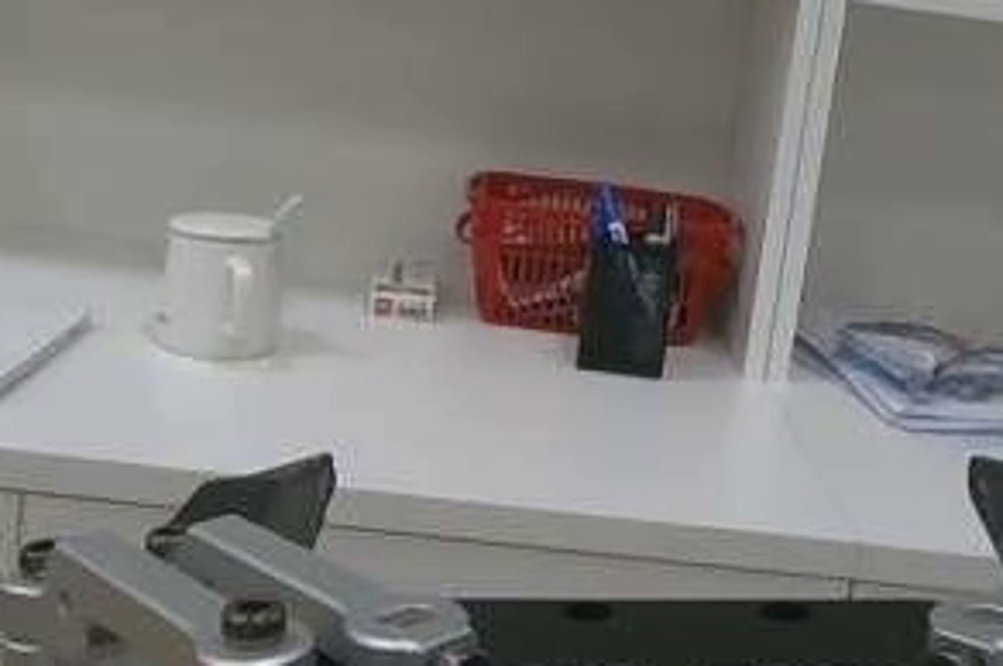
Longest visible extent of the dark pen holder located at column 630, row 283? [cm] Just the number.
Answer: 10.5
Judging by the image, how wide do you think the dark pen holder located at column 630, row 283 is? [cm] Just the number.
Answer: 7.0
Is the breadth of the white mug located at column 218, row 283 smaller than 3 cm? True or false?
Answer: false
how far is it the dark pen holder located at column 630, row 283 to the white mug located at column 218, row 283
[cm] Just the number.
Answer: 32.5
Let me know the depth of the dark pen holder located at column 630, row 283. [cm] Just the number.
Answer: 109.6
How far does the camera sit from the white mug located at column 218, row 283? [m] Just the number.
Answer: 0.988
